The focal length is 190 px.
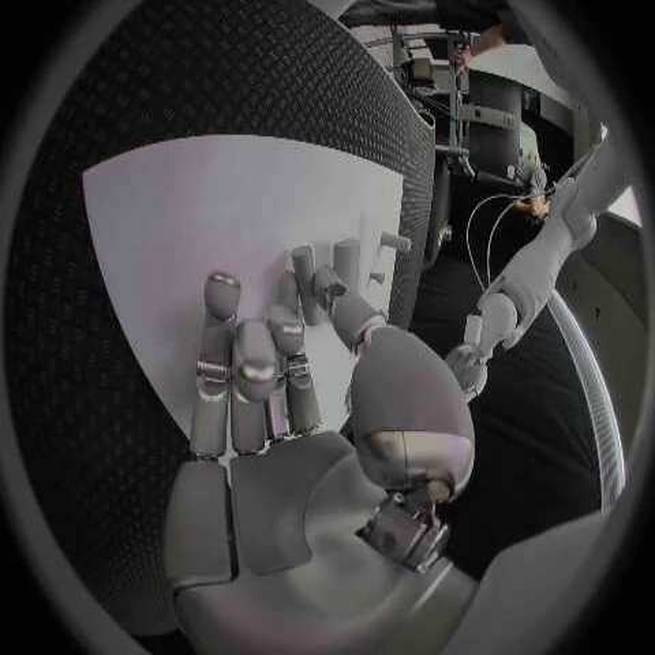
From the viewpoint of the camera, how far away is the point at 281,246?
0.125 meters

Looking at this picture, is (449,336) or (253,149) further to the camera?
(449,336)

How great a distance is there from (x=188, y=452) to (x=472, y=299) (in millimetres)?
2074

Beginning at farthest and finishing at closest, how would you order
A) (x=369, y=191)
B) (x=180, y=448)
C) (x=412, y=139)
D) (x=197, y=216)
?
(x=412, y=139) → (x=369, y=191) → (x=180, y=448) → (x=197, y=216)

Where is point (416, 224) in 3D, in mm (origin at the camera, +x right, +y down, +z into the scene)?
(246, -215, 414)

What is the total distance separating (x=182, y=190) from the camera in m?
0.065

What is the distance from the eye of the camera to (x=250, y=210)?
0.323 feet

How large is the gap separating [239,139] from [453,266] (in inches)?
92.32

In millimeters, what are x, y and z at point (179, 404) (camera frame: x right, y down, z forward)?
(-92, 40, 92)

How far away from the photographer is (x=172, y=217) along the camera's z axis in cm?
6.6

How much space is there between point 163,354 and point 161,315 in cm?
1.8

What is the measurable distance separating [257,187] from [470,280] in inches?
89.88

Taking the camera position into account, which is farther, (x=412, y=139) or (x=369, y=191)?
(x=412, y=139)

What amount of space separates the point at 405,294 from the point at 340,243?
41.9 cm

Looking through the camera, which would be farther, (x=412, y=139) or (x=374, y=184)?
(x=412, y=139)

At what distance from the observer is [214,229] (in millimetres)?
86

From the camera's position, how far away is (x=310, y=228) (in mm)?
141

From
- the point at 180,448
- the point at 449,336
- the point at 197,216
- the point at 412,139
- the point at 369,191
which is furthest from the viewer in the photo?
the point at 449,336

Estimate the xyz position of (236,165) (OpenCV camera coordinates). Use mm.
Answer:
(-49, -74, 82)

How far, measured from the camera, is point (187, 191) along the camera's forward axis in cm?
6.7

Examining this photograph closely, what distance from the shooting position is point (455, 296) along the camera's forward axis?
146.6cm

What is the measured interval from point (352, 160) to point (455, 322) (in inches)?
61.09

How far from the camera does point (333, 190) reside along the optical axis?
5.82 inches
